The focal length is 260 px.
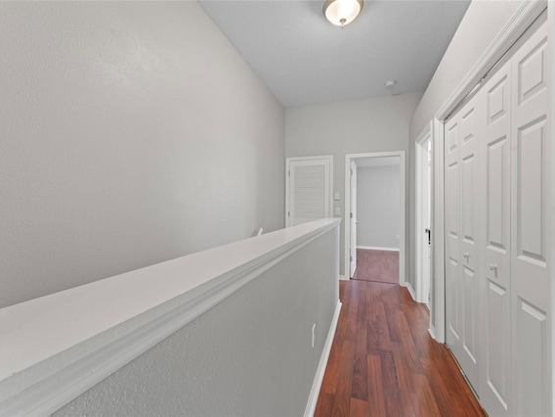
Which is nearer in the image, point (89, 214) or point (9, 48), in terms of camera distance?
point (9, 48)

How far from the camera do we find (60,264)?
1.22 m

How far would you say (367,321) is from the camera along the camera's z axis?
2.71 meters

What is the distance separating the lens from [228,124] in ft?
8.88

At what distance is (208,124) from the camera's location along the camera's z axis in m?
2.37

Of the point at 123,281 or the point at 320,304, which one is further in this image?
the point at 320,304

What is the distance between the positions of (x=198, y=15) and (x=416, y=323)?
350 centimetres

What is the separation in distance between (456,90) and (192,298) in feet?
7.11

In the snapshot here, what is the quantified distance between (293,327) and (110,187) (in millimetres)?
1235

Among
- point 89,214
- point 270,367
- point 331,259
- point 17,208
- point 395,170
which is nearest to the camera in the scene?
point 270,367

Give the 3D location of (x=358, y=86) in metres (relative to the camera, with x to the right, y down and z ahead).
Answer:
(1.10, -1.67, 3.59)

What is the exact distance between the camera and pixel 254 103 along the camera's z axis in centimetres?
331

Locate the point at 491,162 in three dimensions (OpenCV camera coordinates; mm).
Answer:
(1178, -255, 1450)

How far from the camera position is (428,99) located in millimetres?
2642

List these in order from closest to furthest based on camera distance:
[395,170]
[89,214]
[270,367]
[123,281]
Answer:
[123,281], [270,367], [89,214], [395,170]

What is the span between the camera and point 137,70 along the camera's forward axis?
1.61m

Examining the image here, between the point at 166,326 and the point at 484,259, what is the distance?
1.80 m

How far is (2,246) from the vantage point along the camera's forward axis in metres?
1.03

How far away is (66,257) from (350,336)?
224 cm

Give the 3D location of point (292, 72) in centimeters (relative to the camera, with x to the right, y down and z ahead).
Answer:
(19, -170, 328)

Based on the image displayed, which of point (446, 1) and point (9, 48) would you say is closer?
point (9, 48)

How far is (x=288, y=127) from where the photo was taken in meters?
4.45

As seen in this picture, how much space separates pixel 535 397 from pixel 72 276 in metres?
2.13
